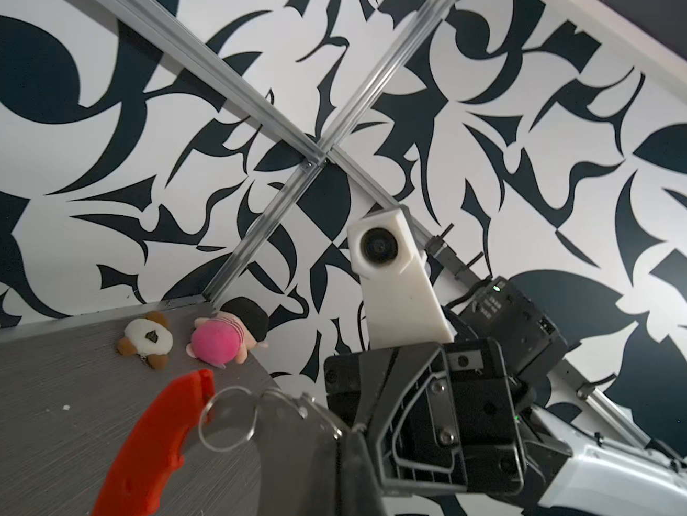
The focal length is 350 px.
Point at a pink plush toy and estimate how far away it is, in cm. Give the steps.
Pixel: (227, 335)
Endpoints: (191, 356), (266, 314)
Apparent size = sqrt((266 - 191)**2 + (356 - 314)**2) = 86 px
Actual size ~ 17.2 cm
Distance = focal length * actual size / apparent size = 350 * 17.2 / 86 = 70.0 cm
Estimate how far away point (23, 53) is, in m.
0.301
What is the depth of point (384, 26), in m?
0.687
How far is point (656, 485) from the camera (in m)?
0.301
